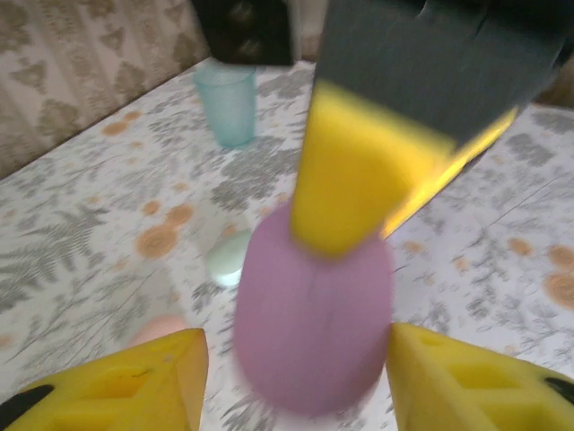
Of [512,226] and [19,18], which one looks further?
[19,18]

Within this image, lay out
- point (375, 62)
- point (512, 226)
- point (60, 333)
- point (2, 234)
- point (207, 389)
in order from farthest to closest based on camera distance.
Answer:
point (2, 234), point (512, 226), point (60, 333), point (207, 389), point (375, 62)

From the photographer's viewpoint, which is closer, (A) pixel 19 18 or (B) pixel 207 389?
(B) pixel 207 389

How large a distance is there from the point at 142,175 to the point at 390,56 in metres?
0.439

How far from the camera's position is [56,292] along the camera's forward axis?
0.337 meters

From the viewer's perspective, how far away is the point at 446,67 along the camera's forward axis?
0.243 ft

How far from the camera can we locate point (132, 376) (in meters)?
0.067

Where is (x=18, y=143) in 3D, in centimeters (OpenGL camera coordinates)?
(-38.1, 10.2, -48.4)

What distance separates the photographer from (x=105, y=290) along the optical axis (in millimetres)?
336

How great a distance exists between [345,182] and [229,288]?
27.1cm

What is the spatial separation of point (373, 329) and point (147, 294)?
0.961 feet

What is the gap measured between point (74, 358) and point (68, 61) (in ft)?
1.423

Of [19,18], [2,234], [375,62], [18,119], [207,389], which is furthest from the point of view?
[18,119]

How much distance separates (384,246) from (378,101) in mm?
37

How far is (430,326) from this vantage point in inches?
11.60

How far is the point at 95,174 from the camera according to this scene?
464mm

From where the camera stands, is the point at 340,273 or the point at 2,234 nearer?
the point at 340,273

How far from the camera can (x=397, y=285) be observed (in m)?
0.324

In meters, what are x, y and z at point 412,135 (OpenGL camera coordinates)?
(0.025, 0.017, -0.072)

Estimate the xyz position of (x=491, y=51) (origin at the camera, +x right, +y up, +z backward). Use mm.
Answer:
(43, 35, -74)

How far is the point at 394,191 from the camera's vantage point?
7.6 cm

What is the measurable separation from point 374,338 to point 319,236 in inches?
1.14

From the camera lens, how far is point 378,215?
0.260 ft
